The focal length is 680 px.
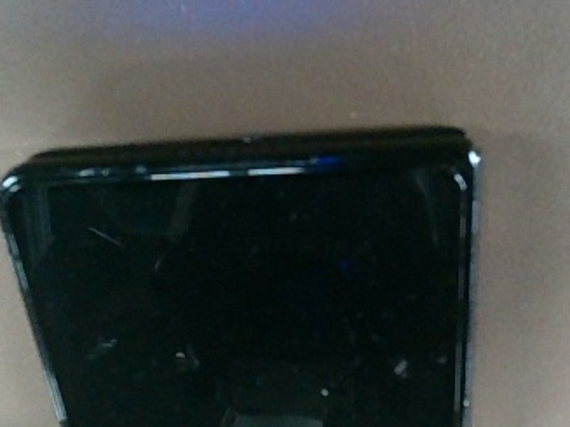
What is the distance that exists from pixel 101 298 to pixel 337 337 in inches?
1.48

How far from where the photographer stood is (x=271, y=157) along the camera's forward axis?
98mm

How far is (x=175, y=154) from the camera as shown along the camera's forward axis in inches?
3.95

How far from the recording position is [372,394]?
10.9 cm

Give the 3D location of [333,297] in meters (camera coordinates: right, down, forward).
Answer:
(0.008, 0.013, 0.104)

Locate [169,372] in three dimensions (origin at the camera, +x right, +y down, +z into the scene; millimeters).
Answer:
(-19, 26, 111)

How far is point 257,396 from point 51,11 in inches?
2.61

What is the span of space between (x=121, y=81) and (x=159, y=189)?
1.7 cm

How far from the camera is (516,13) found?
0.095m

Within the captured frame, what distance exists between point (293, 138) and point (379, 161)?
1.4 centimetres

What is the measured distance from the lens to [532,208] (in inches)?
4.17

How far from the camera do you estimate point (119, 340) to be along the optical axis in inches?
4.34

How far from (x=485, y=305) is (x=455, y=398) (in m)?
0.017

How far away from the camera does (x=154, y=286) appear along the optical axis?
106 mm

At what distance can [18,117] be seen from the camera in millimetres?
107

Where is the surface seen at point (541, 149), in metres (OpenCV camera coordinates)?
(0.039, -0.010, 0.102)

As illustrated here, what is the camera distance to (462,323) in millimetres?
103

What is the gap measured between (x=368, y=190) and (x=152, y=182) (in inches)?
1.23
